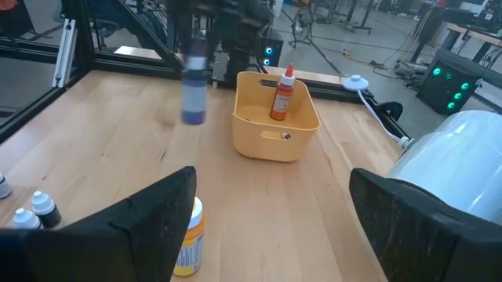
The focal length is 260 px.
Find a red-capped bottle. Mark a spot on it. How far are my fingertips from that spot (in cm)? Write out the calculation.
Where the fingertips would meet: at (274, 183), depth ≈ 10.9 cm
Red-capped bottle: at (283, 93), depth ≈ 49.5 cm
Forward = object depth - fingertip depth = 49.5 - 10.9 = 38.6 cm
Right of the fingertips ≈ 5.4 cm
Down from the fingertips ≈ -10.8 cm
Straight-line distance = √(forward² + right² + down²) = √(38.6² + 5.4² + (-10.8)²) = 40.4 cm
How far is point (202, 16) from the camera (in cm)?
32.5
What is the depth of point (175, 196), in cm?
8.4
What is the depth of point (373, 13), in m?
3.863
